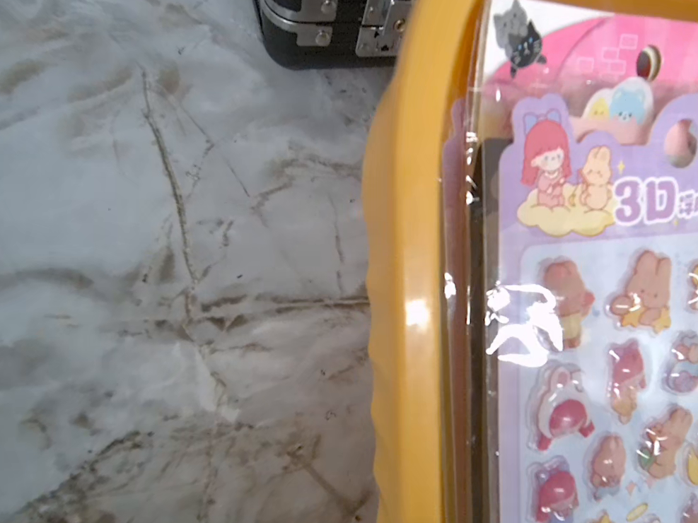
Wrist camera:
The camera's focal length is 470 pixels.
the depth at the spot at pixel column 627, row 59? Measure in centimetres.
10.6 cm

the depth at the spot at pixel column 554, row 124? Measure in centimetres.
9.9 cm

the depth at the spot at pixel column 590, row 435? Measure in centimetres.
10.4 cm

